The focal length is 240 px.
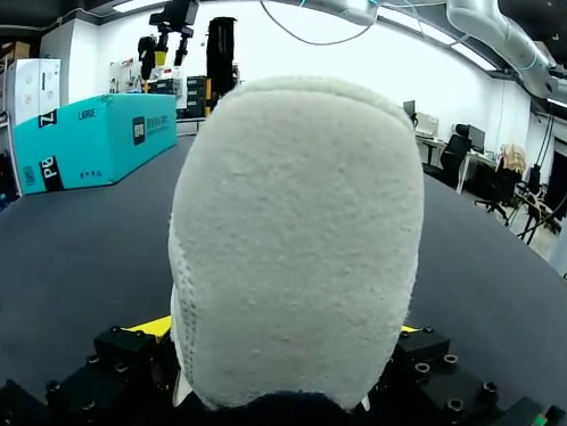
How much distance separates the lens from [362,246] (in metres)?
0.04

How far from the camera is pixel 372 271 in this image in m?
0.05

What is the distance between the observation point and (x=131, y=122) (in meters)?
0.37

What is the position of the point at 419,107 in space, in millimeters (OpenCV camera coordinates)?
(2110, -1653, 3039)

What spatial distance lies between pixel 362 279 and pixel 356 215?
0.01 metres

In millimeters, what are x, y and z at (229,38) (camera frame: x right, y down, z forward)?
(-483, -1662, 1790)

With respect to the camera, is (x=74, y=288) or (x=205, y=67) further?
(x=205, y=67)

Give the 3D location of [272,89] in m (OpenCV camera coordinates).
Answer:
(-0.002, -0.025, 0.044)

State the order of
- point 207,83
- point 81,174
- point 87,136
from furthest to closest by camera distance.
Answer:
1. point 207,83
2. point 81,174
3. point 87,136

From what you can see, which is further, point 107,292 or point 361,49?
point 361,49

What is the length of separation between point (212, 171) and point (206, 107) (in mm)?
2543

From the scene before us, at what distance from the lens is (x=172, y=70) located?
250.8cm

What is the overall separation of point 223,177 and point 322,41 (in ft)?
11.39

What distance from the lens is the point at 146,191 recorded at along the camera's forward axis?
1.011 feet

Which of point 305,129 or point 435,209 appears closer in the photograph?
point 305,129

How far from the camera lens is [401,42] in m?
2.60

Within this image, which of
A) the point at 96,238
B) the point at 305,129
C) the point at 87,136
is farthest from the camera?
the point at 87,136

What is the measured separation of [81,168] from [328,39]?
335.5 cm

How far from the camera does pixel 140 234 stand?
20.7cm

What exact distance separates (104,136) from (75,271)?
25.5 centimetres

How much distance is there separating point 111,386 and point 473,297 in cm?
24.1

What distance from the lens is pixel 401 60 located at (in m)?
2.72

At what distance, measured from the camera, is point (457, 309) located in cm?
14.1
